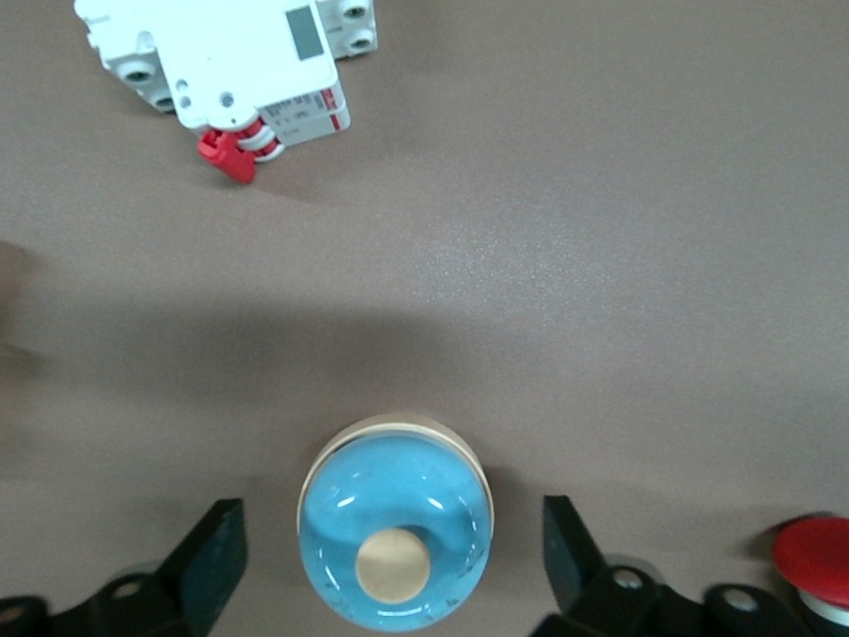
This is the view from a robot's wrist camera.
(1) For alignment with the white breaker at [246, 73], how should the TCP move sideways and vertically in the tool frame? Reply in plain English.
Solution: Just 3.8cm to the left and 12.8cm up.
(2) To line the hand up with the red button at [812, 550], how far left or right, and how far up or down? Reply in plain English.
Solution: You'd go 13.6cm to the right and 1.5cm down.
(3) What distance is the red button at [812, 550] from the camera at? Reply in plain English.
Solution: The camera is 16.6cm from the red button at [812, 550].
